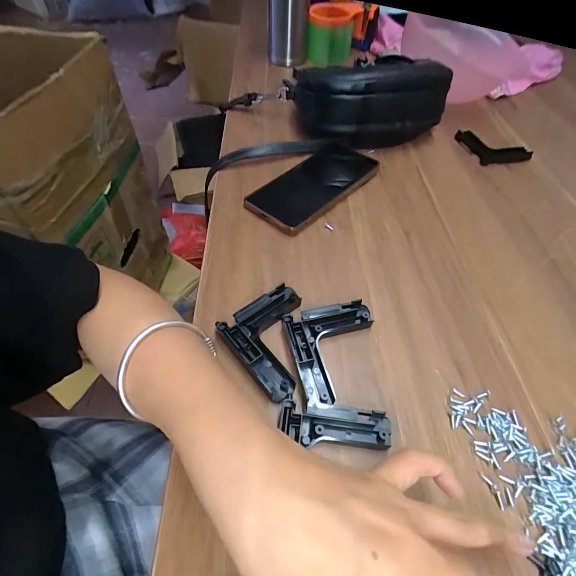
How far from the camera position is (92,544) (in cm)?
27.7

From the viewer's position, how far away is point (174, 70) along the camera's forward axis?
4.123 feet

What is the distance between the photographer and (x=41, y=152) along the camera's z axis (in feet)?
1.244

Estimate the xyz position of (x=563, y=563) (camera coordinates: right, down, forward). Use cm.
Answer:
(15.4, 15.4, 18.4)

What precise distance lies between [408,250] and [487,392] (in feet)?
0.500

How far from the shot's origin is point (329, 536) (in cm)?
13.0

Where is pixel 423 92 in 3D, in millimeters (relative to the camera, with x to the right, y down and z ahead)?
(159, -229, 388)

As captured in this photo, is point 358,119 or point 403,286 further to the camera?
point 358,119

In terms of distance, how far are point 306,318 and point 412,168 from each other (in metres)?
0.265

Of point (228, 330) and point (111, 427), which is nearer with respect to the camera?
point (228, 330)

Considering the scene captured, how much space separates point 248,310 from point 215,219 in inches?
5.47

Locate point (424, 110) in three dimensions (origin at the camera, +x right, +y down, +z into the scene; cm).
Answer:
(16.9, -21.9, 41.0)

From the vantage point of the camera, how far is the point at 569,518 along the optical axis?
19.6 centimetres

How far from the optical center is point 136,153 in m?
0.605

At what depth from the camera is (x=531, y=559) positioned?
0.186m

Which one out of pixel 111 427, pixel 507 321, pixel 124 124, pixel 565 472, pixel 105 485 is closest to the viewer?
pixel 565 472

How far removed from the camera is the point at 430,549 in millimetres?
144

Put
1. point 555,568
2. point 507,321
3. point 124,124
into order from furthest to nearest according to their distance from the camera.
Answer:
point 124,124 → point 507,321 → point 555,568

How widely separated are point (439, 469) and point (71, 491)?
31.2 centimetres

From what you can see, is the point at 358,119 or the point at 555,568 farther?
the point at 358,119

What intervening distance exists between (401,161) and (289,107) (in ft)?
0.591

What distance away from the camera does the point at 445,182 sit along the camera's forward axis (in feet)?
1.286

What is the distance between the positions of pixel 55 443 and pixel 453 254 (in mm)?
440
